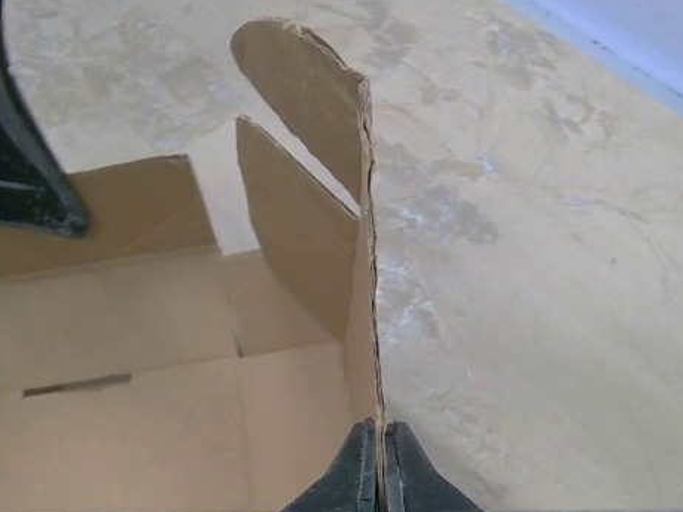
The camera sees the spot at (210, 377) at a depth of 14.4 in.
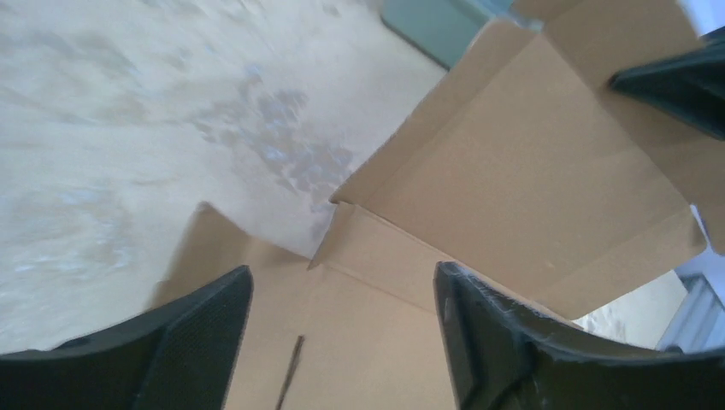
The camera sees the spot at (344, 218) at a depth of 13.0 in.
